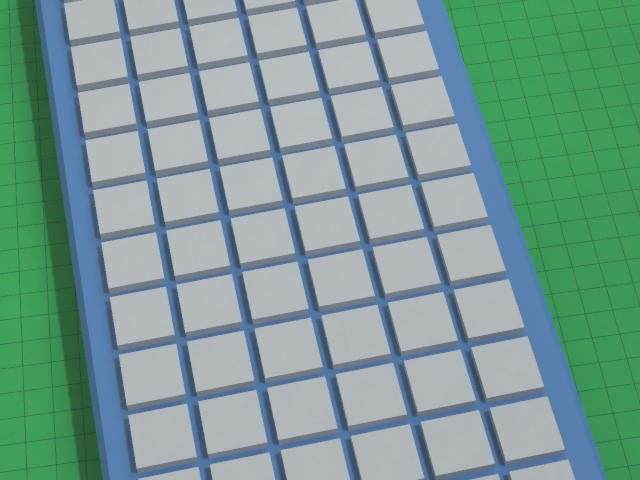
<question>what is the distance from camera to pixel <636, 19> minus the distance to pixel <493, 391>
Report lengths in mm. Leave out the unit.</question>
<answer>94</answer>
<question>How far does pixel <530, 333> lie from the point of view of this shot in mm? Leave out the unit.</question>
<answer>420</answer>
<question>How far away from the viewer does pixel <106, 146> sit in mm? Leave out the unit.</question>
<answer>456</answer>
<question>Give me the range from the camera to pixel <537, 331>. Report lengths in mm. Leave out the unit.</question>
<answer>421</answer>
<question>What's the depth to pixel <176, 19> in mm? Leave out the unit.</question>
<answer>484</answer>
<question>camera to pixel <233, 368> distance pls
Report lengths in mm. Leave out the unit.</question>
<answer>413</answer>
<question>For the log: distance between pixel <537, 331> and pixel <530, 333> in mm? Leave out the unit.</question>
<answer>2</answer>
